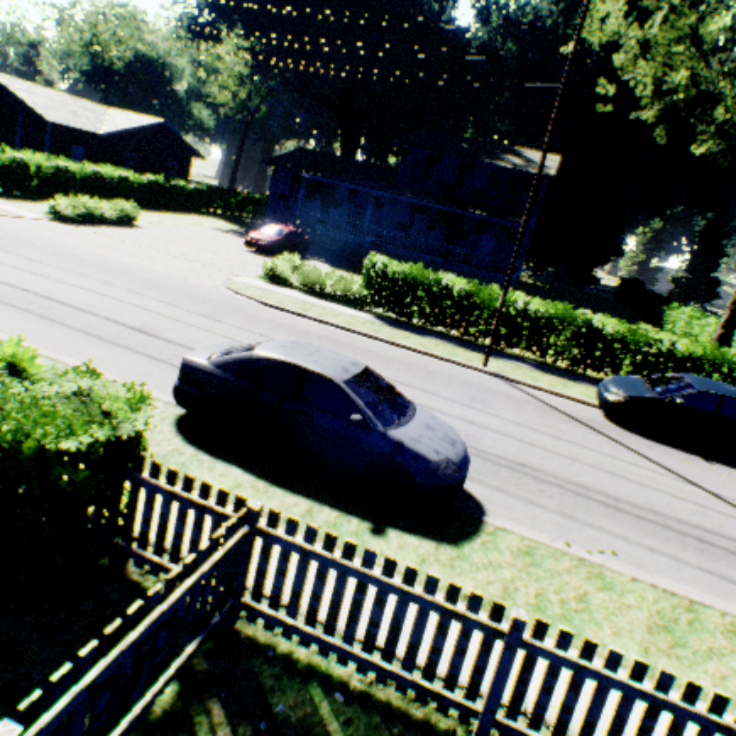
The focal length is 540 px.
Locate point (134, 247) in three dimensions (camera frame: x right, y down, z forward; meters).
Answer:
(-9.95, -5.24, 23.03)

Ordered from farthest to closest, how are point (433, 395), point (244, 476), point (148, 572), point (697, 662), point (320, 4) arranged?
point (320, 4) > point (433, 395) > point (244, 476) > point (697, 662) > point (148, 572)

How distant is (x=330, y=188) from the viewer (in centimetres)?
4031

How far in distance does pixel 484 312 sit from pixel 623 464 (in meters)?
8.96

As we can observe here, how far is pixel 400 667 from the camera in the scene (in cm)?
521

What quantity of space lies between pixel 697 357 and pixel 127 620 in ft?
62.9

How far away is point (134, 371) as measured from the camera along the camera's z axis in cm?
1089

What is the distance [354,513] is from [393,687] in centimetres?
262

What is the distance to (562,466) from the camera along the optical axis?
11.3 metres

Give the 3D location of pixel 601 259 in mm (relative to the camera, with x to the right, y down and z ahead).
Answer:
(23286, -10928, 52284)

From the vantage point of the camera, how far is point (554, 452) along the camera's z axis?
11.9m

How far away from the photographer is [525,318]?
769 inches

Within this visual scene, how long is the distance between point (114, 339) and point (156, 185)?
32789 mm

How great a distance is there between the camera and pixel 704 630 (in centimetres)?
706

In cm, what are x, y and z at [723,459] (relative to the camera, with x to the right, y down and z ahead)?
(927, 231, 1415)

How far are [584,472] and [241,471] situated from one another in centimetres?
699

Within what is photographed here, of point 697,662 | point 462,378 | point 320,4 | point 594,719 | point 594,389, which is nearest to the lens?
point 594,719

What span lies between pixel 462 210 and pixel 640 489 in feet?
82.1

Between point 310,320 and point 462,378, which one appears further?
point 310,320

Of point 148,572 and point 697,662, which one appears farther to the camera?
point 697,662

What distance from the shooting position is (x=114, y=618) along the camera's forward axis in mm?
5409

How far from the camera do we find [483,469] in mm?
10262

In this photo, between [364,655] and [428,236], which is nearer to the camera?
[364,655]
